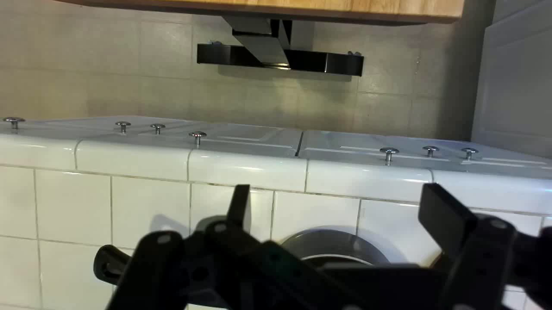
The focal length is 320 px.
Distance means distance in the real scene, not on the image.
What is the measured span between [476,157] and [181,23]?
89.7cm

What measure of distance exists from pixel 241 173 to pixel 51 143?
0.860ft

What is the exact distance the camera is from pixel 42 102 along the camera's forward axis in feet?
3.556

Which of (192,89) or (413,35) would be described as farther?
(192,89)

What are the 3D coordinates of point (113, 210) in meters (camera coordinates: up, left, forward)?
(-0.073, 0.225, 0.432)

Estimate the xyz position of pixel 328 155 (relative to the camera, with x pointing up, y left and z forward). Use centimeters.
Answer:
(0.2, -7.0, 44.0)

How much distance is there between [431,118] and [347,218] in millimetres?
695

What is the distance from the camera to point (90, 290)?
1.495ft

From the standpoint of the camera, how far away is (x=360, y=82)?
0.964 meters

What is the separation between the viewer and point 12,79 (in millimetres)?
1085

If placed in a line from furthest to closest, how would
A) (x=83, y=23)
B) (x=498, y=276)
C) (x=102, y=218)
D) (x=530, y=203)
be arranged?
(x=83, y=23)
(x=102, y=218)
(x=530, y=203)
(x=498, y=276)

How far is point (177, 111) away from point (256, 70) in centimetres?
29.2

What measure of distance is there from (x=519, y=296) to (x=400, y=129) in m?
0.603

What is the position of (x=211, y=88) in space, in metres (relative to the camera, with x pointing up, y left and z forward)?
(0.221, 0.213, 1.016)

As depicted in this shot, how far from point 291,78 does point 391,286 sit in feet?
3.085

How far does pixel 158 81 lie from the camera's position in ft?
3.383

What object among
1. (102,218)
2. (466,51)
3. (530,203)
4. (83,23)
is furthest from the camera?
(83,23)

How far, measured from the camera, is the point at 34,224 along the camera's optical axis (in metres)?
0.446

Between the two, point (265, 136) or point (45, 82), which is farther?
point (45, 82)

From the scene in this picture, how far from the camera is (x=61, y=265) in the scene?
1.488 ft

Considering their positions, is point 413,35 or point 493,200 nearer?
point 493,200

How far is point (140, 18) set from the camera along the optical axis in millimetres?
1008

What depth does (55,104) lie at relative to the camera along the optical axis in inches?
42.51
